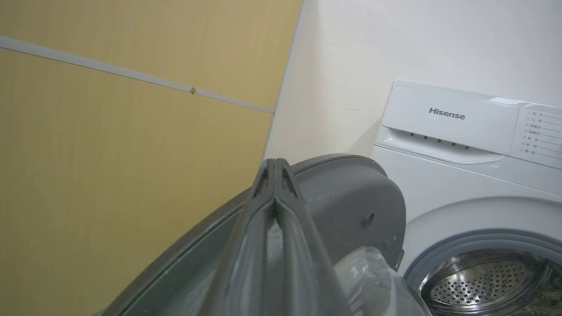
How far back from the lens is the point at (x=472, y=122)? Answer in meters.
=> Roughly 0.339 m.
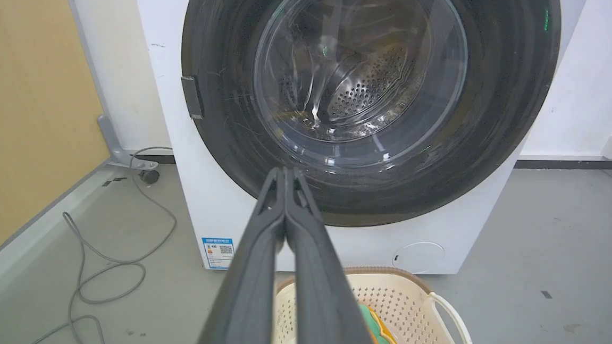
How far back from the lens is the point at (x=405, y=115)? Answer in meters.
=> Roughly 0.451 m.
